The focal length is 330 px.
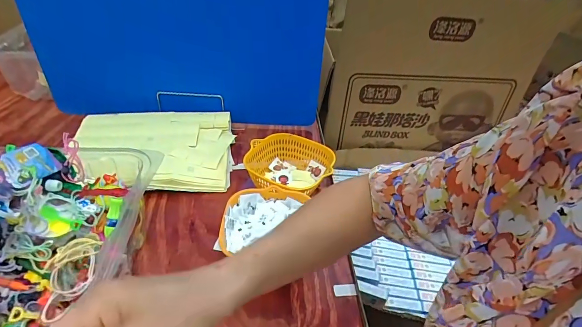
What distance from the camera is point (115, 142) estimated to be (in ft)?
2.123

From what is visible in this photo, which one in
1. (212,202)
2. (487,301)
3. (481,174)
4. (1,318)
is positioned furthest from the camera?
(212,202)

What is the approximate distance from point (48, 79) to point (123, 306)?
0.731m

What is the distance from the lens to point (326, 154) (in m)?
0.619

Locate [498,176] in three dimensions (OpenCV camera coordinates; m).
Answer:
(0.148, 0.009, 0.231)

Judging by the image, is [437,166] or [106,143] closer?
[437,166]

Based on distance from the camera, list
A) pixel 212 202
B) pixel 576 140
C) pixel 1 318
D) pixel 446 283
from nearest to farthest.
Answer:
pixel 576 140, pixel 446 283, pixel 1 318, pixel 212 202

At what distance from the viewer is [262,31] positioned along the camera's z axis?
1.600 ft

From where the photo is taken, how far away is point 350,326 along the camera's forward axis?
42.1cm

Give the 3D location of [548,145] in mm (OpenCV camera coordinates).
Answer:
(162, -11, 206)

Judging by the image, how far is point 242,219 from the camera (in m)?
0.491

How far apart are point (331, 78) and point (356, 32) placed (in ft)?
0.422

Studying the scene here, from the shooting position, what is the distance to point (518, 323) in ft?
0.683

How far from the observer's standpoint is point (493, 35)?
77.3cm

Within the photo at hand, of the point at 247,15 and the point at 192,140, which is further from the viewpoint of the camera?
the point at 192,140

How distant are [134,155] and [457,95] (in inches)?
30.94

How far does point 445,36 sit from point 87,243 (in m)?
0.812

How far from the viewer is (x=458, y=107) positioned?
876mm

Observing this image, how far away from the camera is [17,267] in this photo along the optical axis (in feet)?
1.264

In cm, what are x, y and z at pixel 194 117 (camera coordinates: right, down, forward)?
(-20.8, -10.0, 70.4)

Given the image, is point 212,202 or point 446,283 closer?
point 446,283

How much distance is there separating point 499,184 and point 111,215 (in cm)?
41.8

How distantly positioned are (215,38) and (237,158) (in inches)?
10.19
